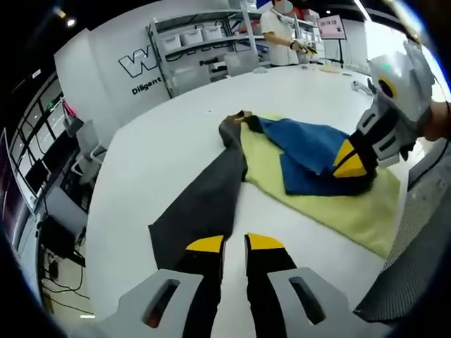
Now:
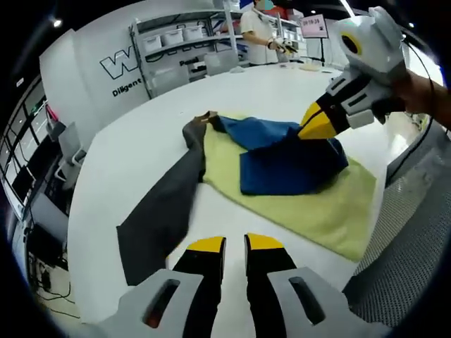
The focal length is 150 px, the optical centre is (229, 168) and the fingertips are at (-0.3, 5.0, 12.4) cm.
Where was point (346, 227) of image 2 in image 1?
[376, 227]
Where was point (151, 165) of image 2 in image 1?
[185, 162]
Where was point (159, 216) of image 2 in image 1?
[200, 215]
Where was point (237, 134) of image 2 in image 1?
[274, 134]
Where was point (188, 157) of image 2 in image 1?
[227, 155]
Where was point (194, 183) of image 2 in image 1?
[238, 182]
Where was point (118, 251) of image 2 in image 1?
[150, 251]
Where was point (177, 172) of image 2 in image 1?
[218, 170]
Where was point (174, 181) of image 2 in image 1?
[215, 179]
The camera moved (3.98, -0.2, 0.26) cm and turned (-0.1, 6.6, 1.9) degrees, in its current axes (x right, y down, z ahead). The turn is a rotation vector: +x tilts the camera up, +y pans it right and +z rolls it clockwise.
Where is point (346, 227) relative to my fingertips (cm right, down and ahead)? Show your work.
In image 1: (376, 227)
Lens distortion: too large to triangulate
Depth by eye ~ 13.4 cm
Right of the camera ~ 14.7 cm
Down from the camera ~ 7.3 cm
From the fingertips = (right, down, depth) - fingertips = (14.7, 7.3, 13.4) - (-0.3, 5.0, 12.4) = (15.0, 2.3, 1.0) cm
Between the fingers? no
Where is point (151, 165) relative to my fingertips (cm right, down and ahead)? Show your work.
In image 1: (185, 162)
Lens distortion: too large to triangulate
Depth by eye ~ 29.3 cm
Right of the camera ~ -16.7 cm
Down from the camera ~ -0.8 cm
From the fingertips = (right, down, depth) - fingertips = (-16.7, -0.8, 29.3) - (-0.3, 5.0, 12.4) = (-16.4, -5.8, 16.9) cm
Between the fingers? no
